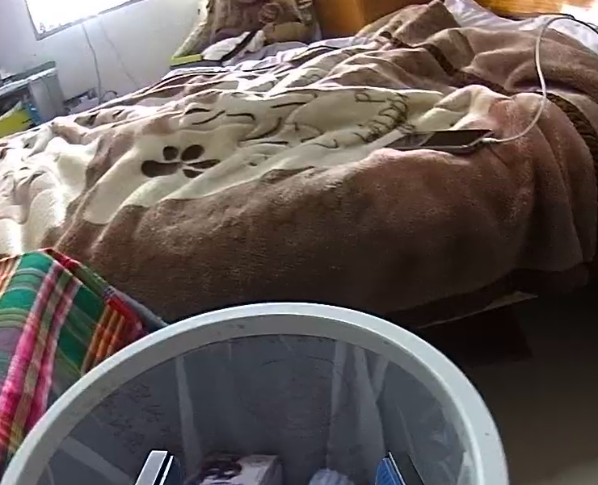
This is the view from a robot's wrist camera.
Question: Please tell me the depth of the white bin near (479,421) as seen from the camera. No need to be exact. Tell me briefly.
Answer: Roughly 7 inches from the viewpoint.

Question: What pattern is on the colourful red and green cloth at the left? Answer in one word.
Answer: Plaid

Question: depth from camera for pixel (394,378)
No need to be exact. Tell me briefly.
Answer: 10 inches or so.

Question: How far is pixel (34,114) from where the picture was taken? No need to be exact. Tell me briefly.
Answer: Close to 83 inches.

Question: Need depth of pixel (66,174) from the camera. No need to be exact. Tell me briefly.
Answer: The depth is 34 inches.

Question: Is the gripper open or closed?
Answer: The gripper is open.

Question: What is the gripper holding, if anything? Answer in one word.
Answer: Nothing

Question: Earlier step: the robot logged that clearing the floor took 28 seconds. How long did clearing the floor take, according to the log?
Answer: 28 seconds

